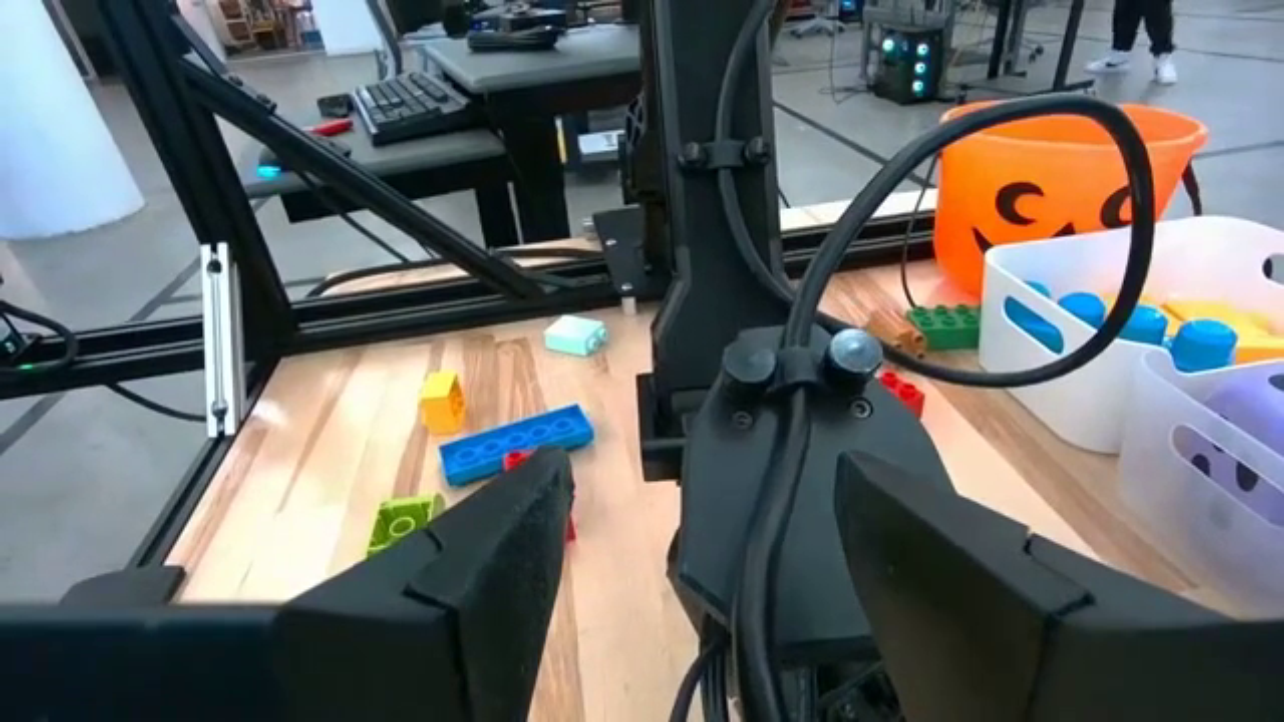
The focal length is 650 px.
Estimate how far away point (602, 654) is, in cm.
30.2
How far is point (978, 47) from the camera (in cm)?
458.8
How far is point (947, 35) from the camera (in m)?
4.13
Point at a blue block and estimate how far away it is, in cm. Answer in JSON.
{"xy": [558, 428], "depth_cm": 43.3}
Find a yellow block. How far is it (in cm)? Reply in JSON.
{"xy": [438, 394], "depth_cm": 44.2}
